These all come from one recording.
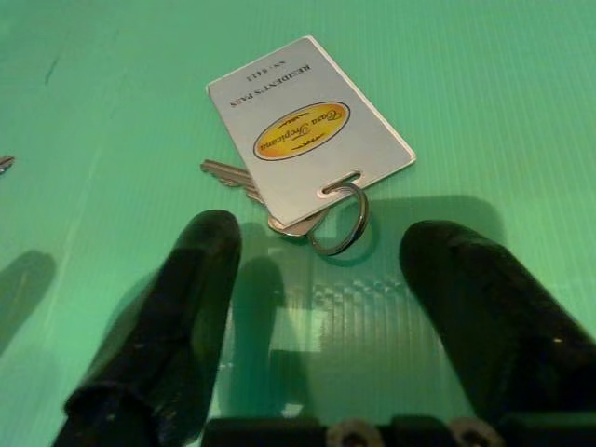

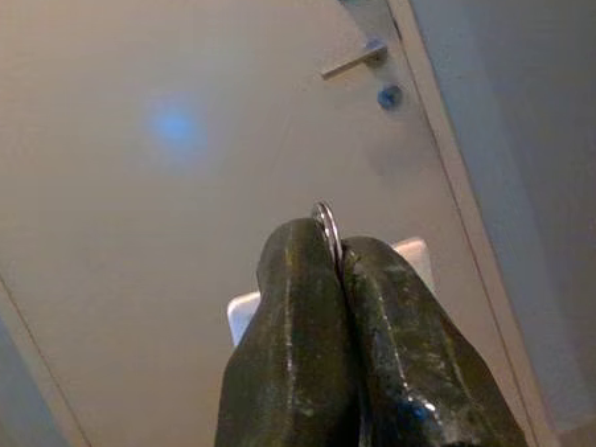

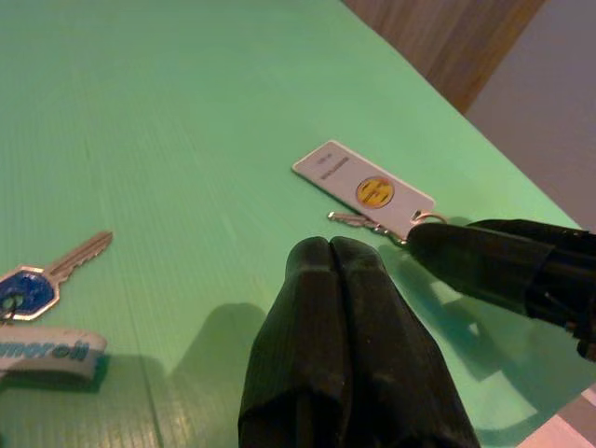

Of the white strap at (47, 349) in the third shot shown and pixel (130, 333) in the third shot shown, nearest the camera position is the white strap at (47, 349) in the third shot shown.
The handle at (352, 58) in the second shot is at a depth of 0.960 metres.
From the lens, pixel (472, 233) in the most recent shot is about 0.157 metres away.
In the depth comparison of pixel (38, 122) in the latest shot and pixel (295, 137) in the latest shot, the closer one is pixel (38, 122) in the latest shot.
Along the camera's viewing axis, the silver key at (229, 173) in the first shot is 0.136 metres out.
